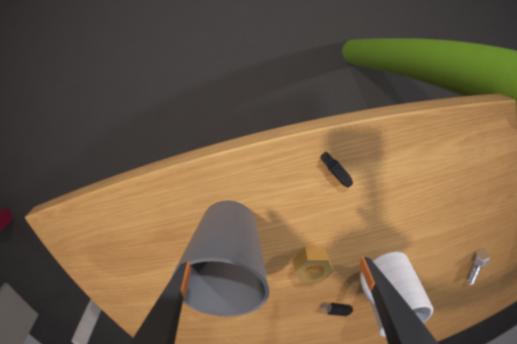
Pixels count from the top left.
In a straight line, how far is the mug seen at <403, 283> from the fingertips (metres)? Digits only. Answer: 0.209
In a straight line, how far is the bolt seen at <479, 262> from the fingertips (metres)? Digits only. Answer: 0.376
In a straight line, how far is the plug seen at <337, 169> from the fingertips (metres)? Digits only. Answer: 0.126
